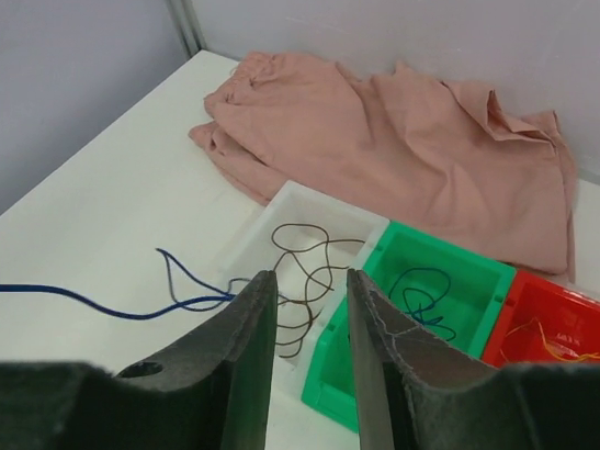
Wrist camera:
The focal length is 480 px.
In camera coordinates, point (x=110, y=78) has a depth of 29 in.
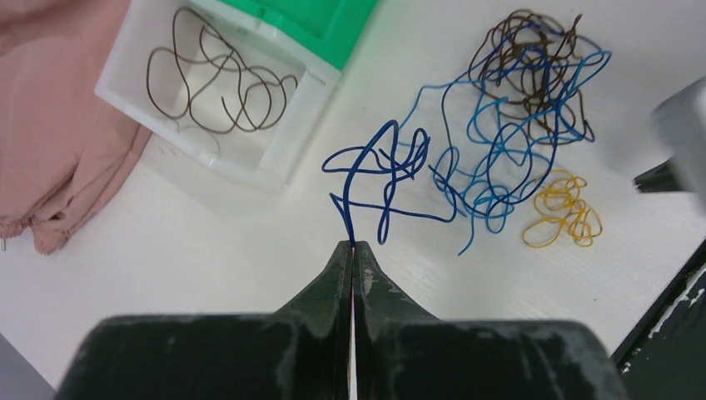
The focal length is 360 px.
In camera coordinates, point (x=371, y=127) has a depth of 13 in.
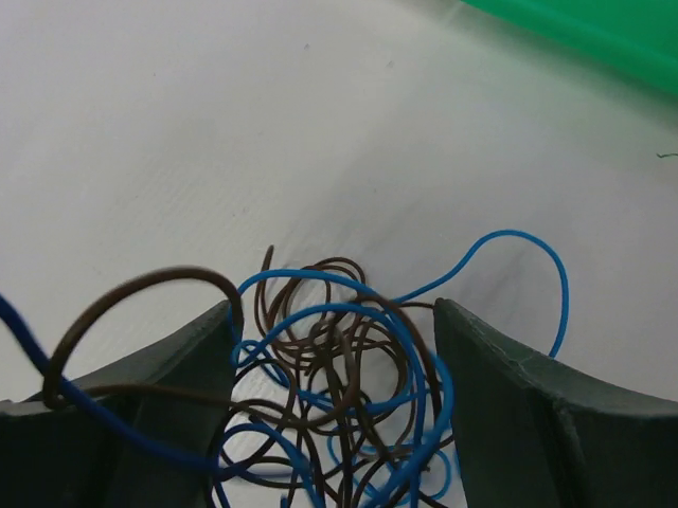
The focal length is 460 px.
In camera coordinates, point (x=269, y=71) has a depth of 9 in.
